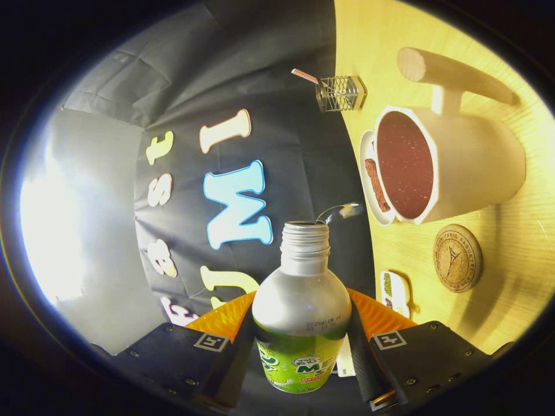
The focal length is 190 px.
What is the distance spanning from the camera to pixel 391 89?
0.215 metres

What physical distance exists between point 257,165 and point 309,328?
0.672 metres

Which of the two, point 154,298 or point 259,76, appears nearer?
point 259,76

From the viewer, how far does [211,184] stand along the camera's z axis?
2.480ft

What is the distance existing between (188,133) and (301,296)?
3.404 feet

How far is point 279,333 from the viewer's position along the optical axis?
84 mm

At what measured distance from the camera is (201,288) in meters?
0.746

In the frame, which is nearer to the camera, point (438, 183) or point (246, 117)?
point (438, 183)

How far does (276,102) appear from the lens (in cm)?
71.0

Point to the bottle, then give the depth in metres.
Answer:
[302,306], 0.088 metres

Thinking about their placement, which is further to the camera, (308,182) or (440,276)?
(308,182)

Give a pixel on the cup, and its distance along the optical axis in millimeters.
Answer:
(446,167), 53 millimeters

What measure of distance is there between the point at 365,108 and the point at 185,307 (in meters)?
1.193

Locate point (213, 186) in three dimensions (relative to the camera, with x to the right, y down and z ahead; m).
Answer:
(-0.269, -0.104, 0.753)

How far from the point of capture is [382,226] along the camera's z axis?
0.381 metres

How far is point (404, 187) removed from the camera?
0.105m

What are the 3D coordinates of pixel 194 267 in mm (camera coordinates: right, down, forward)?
(-383, 301, 761)

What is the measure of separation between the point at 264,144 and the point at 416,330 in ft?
2.449

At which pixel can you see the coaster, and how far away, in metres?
(457, 257), 0.125 metres

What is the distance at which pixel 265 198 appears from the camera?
0.674 m
